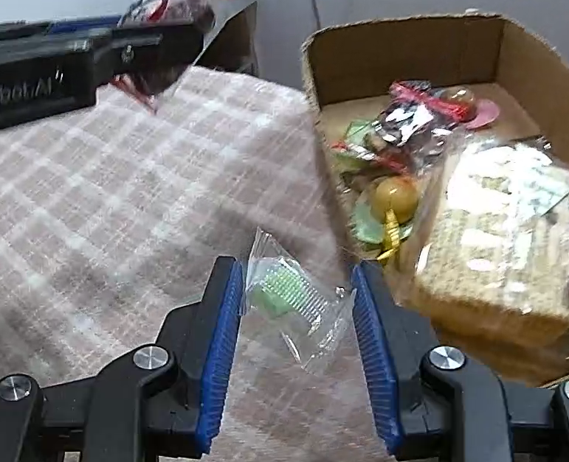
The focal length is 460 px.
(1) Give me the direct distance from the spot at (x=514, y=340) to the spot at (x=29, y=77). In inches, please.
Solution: Somewhere around 7.9 inches.
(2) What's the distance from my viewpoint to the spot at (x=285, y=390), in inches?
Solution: That's 8.1 inches.
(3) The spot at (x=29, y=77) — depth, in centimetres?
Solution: I'd estimate 9.6 centimetres.
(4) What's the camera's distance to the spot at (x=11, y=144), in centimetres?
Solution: It's 35.0 centimetres away.
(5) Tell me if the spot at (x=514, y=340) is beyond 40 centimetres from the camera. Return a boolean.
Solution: False
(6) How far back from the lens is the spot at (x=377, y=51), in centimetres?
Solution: I'd say 30.0 centimetres.
